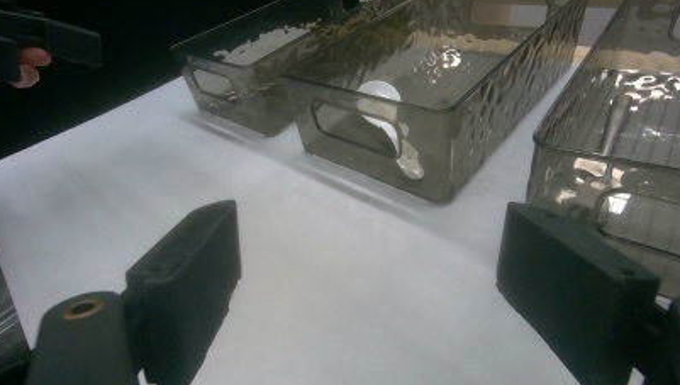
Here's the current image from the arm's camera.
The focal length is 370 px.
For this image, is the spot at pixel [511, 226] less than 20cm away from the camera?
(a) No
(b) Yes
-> (b) Yes
